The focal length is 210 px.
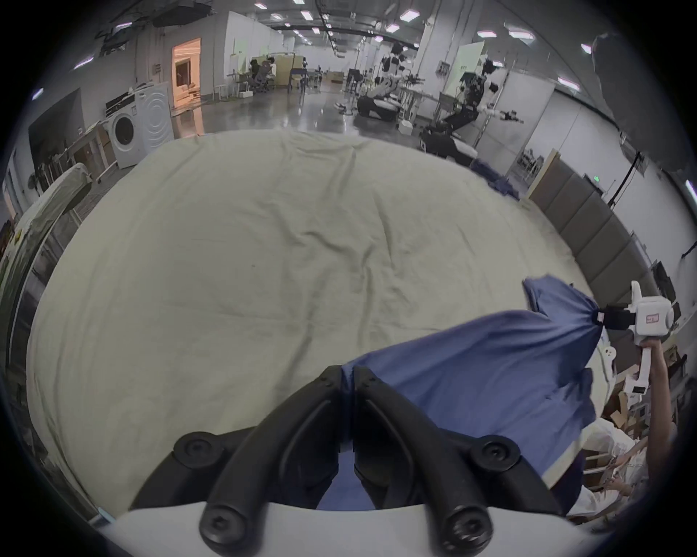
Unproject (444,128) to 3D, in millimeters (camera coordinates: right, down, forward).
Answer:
(1161, -1827, 1868)

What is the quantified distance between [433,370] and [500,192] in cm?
98.2

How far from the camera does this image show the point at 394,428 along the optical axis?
59mm

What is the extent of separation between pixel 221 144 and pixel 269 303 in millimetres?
656

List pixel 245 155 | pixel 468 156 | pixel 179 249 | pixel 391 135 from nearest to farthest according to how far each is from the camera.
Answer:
pixel 179 249
pixel 245 155
pixel 468 156
pixel 391 135

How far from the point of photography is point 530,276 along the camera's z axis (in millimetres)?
415

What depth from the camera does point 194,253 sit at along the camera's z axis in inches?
10.42

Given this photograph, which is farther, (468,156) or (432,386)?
(468,156)

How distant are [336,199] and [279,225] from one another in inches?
5.35

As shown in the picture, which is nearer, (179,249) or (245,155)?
(179,249)

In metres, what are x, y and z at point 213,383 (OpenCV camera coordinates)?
(-0.149, 0.115, 0.177)

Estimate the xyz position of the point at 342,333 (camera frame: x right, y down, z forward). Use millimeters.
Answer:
(-7, 66, 245)

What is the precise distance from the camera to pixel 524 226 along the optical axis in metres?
0.600

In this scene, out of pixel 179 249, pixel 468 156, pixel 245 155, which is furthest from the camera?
pixel 468 156

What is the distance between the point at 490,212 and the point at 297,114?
357.7 cm

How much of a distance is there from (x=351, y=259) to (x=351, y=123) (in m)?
3.268

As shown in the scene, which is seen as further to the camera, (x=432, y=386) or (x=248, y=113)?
(x=248, y=113)

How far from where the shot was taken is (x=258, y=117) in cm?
242.4

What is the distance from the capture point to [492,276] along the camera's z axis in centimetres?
37.2

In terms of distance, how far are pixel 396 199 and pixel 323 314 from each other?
13.20 inches

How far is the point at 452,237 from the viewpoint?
41.3 cm

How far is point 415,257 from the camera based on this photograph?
347mm

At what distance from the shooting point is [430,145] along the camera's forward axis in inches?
78.54
